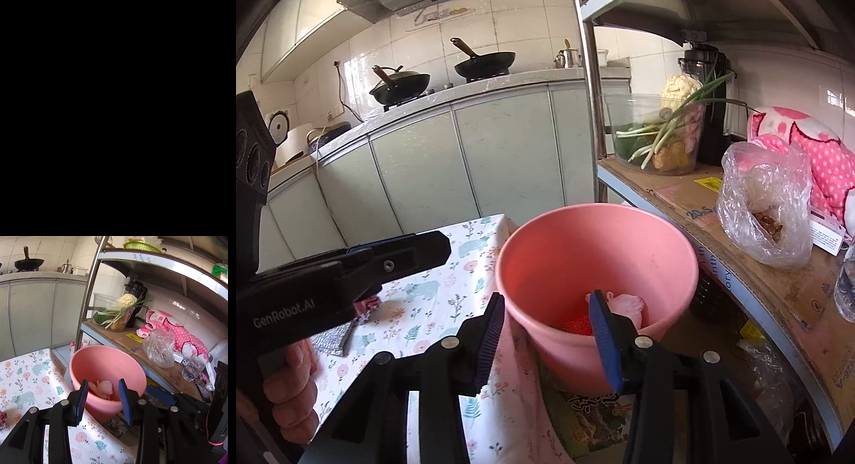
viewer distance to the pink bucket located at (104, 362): 405 millimeters
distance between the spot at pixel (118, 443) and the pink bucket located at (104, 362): 290 millimeters
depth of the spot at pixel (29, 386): 194 millimeters
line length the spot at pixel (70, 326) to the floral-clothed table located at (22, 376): 929 millimeters
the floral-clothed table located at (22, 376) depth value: 206 millimeters
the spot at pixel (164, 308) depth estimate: 633 millimeters
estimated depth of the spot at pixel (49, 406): 182 millimeters
